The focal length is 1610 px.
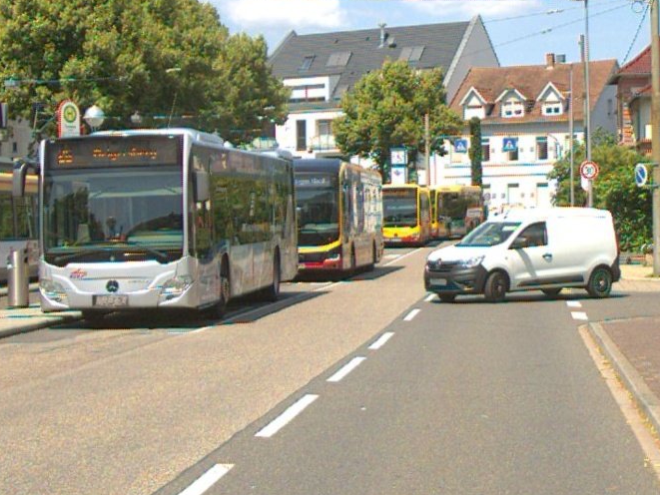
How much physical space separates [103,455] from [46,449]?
19.5 inches

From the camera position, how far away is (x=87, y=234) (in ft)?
86.4

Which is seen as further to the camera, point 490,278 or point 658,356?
point 490,278

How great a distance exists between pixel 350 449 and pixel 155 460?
54.4 inches

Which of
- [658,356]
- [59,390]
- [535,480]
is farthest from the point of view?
[658,356]

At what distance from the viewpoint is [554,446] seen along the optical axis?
37.5ft

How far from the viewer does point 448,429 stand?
12.2 meters

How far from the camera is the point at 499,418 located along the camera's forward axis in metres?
13.0

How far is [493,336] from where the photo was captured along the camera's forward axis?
2254cm

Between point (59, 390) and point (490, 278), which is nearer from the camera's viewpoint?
point (59, 390)

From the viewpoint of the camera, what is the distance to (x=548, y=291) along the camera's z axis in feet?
113

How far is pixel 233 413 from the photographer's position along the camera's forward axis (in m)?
13.1

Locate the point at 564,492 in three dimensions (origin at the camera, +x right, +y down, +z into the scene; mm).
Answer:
(1362, 1356, 9339)

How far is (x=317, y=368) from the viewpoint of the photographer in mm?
17431

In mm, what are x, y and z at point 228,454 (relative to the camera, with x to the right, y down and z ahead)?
(-683, 1326, 10832)

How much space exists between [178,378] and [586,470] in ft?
22.6

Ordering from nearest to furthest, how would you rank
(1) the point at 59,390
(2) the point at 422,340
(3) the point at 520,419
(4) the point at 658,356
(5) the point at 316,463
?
(5) the point at 316,463, (3) the point at 520,419, (1) the point at 59,390, (4) the point at 658,356, (2) the point at 422,340

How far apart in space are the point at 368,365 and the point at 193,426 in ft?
18.3

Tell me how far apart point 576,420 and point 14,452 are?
181 inches

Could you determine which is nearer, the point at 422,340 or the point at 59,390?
the point at 59,390

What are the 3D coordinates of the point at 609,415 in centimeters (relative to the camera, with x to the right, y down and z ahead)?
(231, 133, 1331)

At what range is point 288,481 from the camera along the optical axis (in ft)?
31.7

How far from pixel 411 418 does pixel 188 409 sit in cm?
193
